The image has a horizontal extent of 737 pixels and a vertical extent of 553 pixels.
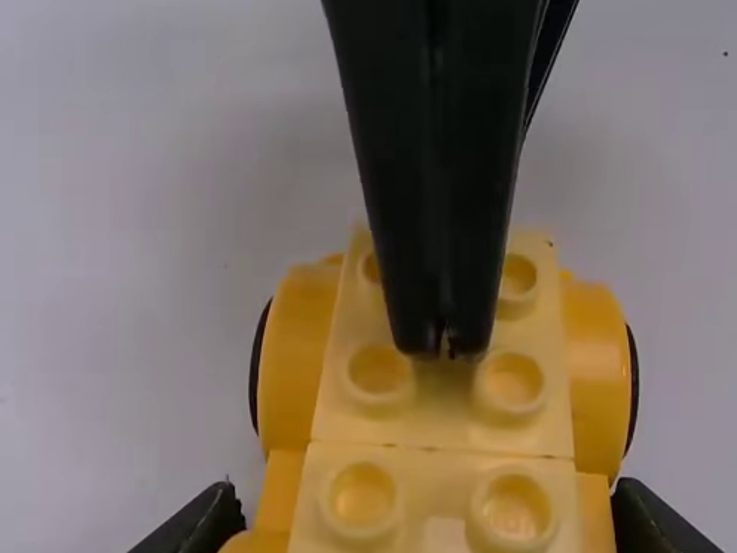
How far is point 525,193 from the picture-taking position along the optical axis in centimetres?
14.9

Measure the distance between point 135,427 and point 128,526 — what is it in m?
0.019

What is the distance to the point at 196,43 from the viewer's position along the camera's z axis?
7.97 inches

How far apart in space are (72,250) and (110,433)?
0.173 ft

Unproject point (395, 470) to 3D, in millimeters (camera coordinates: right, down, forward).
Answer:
(3, 21, 61)

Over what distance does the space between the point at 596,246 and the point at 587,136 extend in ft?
0.139

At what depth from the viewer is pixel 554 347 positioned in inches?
2.75

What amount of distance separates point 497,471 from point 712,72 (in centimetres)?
17.7

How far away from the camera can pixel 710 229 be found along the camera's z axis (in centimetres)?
13.8

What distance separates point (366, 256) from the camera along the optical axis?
3.09 inches

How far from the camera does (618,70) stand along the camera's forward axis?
0.598 feet

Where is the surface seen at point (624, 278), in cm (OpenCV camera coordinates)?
(5.9, 0.1, 13.0)

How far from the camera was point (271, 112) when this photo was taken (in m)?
0.177

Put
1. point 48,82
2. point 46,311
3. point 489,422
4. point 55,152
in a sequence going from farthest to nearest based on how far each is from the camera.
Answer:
point 48,82 > point 55,152 > point 46,311 > point 489,422

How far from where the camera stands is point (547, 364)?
0.223ft

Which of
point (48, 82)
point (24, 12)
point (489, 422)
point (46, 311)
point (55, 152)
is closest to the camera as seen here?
point (489, 422)

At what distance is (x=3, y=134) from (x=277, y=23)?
9.3 cm

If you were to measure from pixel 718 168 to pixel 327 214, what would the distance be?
0.106 m

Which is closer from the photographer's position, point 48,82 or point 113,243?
point 113,243

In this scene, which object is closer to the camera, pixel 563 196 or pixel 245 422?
pixel 245 422

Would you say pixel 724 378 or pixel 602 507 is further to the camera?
pixel 724 378

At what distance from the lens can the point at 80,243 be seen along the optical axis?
14.7 cm

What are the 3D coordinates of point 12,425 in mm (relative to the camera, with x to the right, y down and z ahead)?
(-70, 29, 117)
